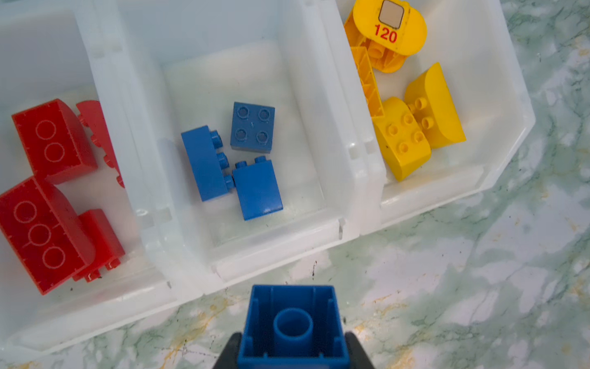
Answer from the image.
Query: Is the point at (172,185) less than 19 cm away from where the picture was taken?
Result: yes
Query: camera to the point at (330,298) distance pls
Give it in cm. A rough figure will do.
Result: Close to 10 cm.
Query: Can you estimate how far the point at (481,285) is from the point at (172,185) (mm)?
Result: My estimate is 275 mm.
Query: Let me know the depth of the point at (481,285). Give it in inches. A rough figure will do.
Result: It's about 10 in away.
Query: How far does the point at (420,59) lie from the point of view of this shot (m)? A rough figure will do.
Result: Around 0.25 m.
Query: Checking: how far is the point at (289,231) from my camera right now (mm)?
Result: Close to 194 mm.
